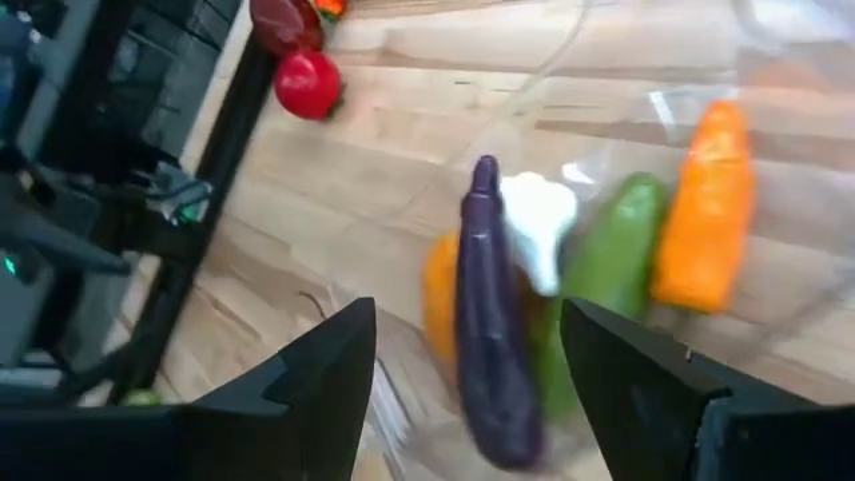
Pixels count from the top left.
Relative to the gripper, where exactly is the purple eggplant: left/right, above/below, ahead/behind? (Unit: mm) A rough figure will do. 20 right, then 62 down, then 103 forward
From the wrist camera view, how far is the orange carrot from the fingertips? (Unit: mm) A rough figure will do. Just the number. 177
pointing line of jaws within 41 mm of the green cucumber
Yes or no? no
From the fingertips, how far forward (along the gripper axis) is the green cucumber? (Unit: mm) A rough figure will do. Just the number. 125
